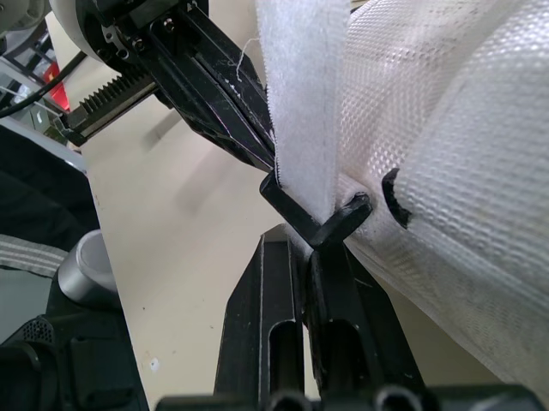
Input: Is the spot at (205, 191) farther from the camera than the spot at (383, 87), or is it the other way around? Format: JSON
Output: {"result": "spot at (205, 191)"}
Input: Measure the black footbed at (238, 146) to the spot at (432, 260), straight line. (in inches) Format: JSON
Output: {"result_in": null}
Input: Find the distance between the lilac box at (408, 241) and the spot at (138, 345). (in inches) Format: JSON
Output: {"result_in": null}
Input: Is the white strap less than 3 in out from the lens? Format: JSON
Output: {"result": true}
